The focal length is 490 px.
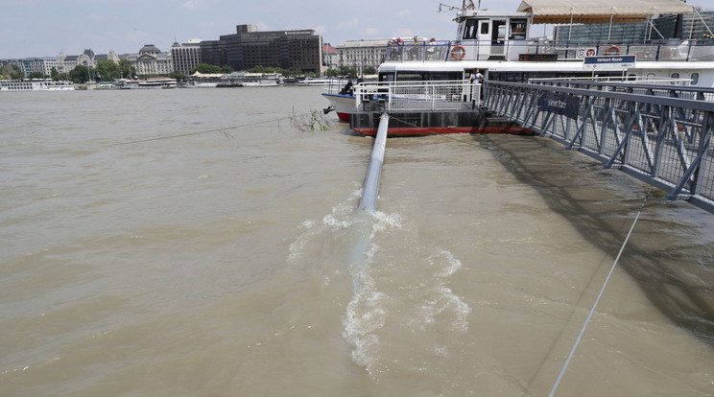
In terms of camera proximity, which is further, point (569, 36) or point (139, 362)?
point (569, 36)

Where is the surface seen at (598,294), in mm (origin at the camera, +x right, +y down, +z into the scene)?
(2578, 1030, 5211)

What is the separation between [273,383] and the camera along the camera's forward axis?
152 inches

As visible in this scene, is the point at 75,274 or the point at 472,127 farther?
the point at 472,127

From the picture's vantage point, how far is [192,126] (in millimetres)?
26344

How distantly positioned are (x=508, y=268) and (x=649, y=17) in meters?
22.1

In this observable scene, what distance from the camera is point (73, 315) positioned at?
5137 millimetres

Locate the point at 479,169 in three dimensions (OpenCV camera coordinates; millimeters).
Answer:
(3090, -739, 12320)

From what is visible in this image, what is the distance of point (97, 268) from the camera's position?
645cm

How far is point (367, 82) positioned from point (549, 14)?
8.70 m

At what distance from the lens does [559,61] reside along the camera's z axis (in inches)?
794

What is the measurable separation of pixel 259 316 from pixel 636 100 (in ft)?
18.7

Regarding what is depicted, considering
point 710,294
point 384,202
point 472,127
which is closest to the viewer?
point 710,294

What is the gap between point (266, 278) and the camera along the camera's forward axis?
5.86m

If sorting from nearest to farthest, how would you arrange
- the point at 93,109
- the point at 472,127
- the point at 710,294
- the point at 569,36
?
1. the point at 710,294
2. the point at 472,127
3. the point at 569,36
4. the point at 93,109

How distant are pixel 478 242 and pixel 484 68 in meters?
14.3

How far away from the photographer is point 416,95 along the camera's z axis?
1817cm

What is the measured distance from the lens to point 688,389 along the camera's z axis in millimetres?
3648

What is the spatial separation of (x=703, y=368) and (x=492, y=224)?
395 centimetres

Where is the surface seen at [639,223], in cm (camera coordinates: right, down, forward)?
(447, 40, 772)

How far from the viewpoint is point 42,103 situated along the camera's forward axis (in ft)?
210

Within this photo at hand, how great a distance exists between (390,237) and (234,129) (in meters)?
18.3

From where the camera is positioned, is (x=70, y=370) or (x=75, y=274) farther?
(x=75, y=274)
